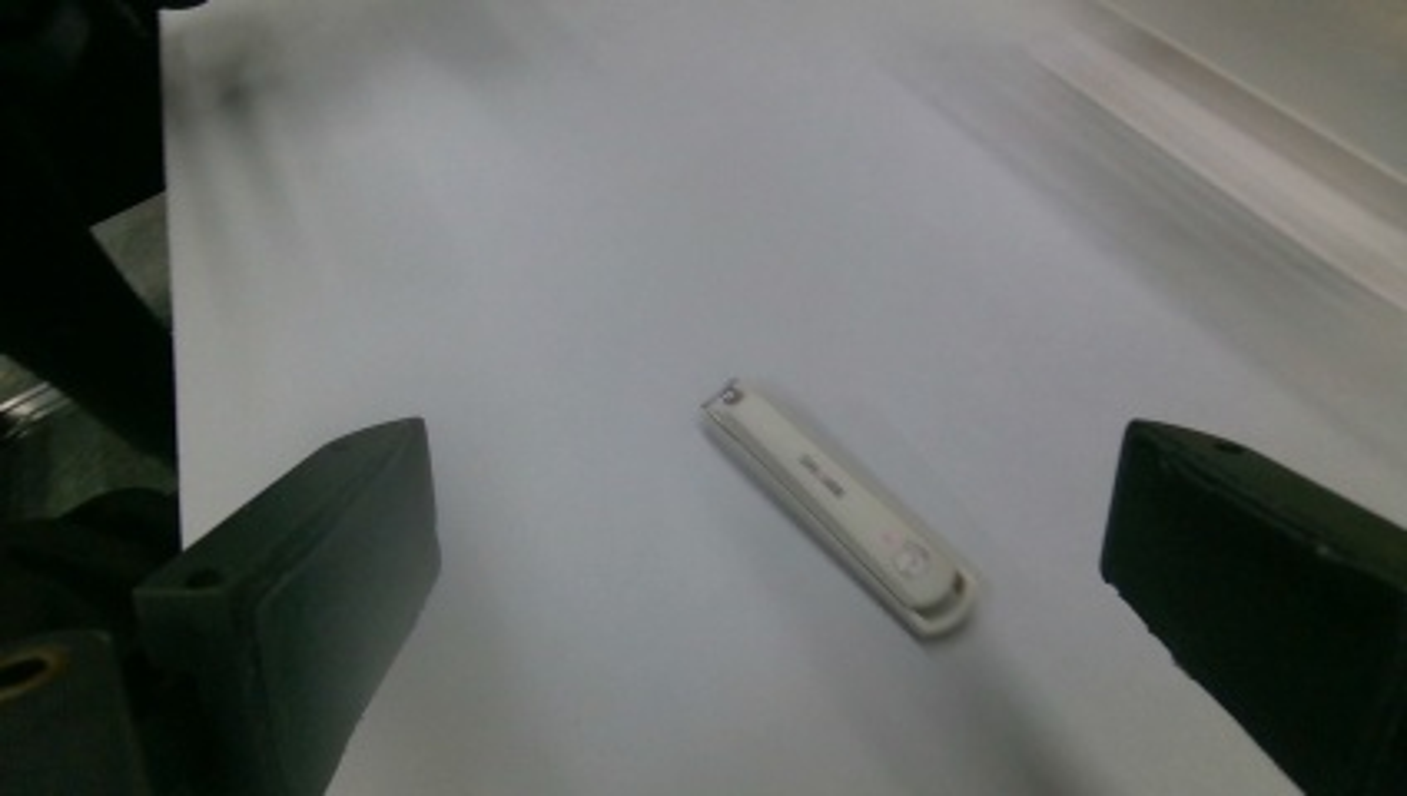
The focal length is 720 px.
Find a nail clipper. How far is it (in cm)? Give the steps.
Position in the image: (837, 505)
Edge pixels: (723, 388), (963, 623)
Size in the image = sqrt((963 - 723)^2 + (623 - 388)^2) = 336 px
Actual size: about 7.2 cm
Distance from the camera = focal length * actual size / size in the image = 720 * 7.2 / 336 = 15.4 cm
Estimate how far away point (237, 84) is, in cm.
30.4
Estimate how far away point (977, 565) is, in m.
0.15
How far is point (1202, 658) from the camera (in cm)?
7.9
